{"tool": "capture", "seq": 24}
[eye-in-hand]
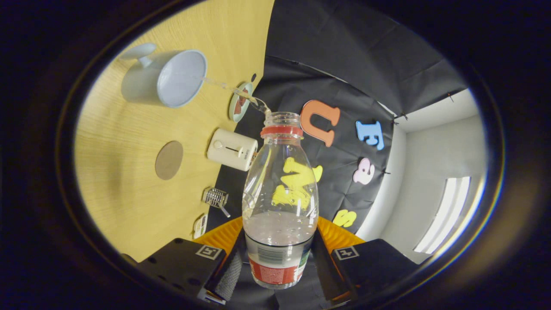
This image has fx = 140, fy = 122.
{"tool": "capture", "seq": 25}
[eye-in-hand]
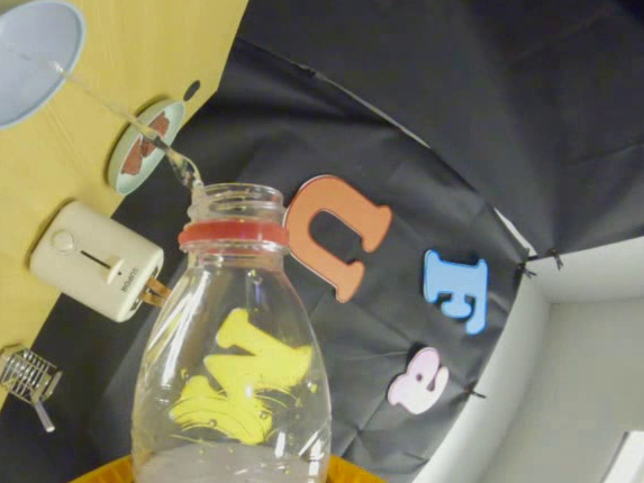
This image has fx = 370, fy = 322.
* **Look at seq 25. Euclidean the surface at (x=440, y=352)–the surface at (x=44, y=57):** 133.9 cm
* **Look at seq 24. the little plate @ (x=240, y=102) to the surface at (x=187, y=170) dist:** 38.9 cm
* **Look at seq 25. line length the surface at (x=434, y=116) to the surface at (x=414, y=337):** 79.7 cm
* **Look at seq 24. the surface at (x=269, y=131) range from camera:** 10.0 cm
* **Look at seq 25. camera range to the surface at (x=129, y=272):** 42.8 cm
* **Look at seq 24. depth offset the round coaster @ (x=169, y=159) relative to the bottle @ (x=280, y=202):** 15.8 cm
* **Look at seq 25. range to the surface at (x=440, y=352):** 121.4 cm
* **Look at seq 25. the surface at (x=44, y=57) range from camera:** 11.8 cm
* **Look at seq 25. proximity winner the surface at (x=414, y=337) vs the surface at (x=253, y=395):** the surface at (x=253, y=395)
